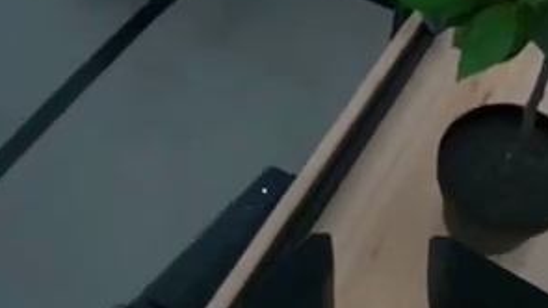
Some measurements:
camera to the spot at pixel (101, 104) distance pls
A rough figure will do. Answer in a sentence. The spot at pixel (101, 104) has a depth from the camera of 175 centimeters.
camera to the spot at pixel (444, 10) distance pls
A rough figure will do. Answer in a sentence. The spot at pixel (444, 10) has a depth from the camera of 26 centimeters.
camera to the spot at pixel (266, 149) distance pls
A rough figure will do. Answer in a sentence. The spot at pixel (266, 149) has a depth from the camera of 162 centimeters.
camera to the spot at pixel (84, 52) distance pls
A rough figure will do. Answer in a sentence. The spot at pixel (84, 52) has a depth from the camera of 187 centimeters.
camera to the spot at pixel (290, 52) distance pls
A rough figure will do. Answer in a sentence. The spot at pixel (290, 52) has a depth from the camera of 179 centimeters.
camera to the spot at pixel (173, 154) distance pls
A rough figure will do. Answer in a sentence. The spot at pixel (173, 154) has a depth from the camera of 163 centimeters.
